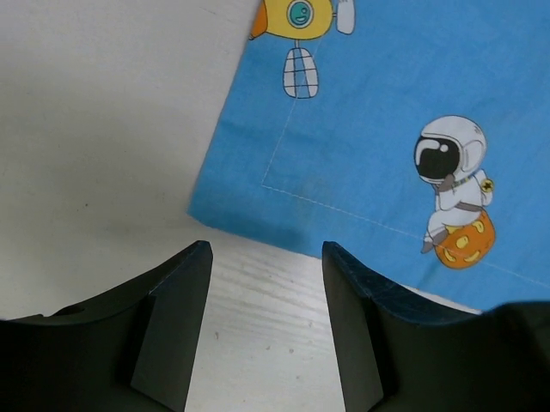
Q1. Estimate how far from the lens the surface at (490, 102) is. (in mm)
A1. 160 mm

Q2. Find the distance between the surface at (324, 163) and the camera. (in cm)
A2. 15.8 cm

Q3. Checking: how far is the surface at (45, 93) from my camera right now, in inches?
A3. 5.3 in

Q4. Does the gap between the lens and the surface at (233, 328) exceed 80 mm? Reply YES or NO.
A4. YES

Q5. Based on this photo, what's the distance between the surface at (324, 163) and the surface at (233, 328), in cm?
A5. 9.7 cm

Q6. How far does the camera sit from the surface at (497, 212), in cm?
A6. 17.7 cm

